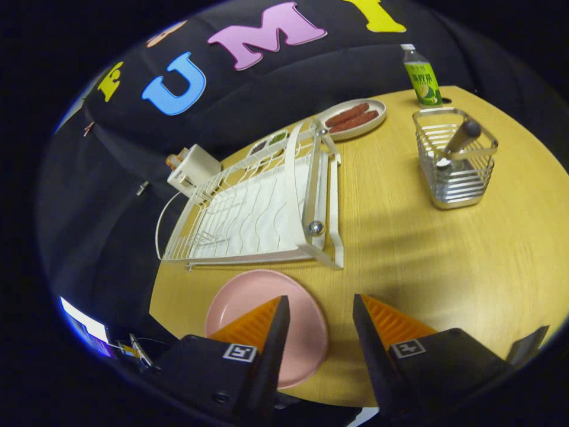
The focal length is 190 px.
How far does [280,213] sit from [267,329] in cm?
26.8

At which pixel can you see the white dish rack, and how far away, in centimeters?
(251, 207), 42.7 centimeters

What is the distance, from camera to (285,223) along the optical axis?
0.324m

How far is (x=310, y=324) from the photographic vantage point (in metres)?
0.185

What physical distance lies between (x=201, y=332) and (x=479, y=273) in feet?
1.453

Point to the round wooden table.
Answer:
[469, 255]

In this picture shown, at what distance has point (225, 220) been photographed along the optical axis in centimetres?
45.9

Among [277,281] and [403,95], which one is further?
[403,95]

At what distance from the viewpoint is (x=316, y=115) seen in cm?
63.3

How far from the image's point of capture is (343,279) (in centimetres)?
20.6

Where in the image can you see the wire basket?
(459,160)

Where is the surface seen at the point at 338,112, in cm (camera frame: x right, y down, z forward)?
(14.1, -34.1, 48.3)

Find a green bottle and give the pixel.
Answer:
(421, 74)

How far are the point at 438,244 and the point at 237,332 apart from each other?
21.2cm

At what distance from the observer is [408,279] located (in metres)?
0.159

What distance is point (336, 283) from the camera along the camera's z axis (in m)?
0.208

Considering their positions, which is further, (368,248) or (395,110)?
(395,110)

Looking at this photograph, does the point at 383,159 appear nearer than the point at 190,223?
Yes

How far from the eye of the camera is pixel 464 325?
87 millimetres

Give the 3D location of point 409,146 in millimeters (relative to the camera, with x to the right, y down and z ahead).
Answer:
(221, -146, 281)

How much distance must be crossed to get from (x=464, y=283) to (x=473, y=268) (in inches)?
0.88

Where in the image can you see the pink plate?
(251, 302)
